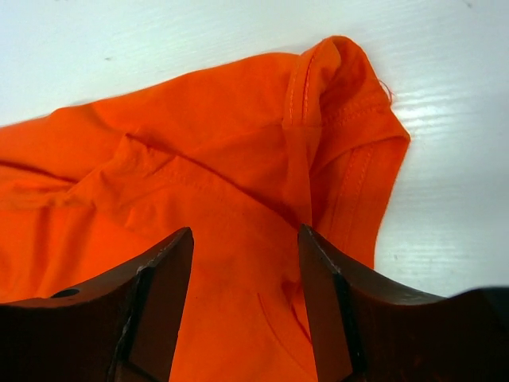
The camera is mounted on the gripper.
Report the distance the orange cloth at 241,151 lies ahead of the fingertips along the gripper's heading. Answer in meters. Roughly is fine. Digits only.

0.07

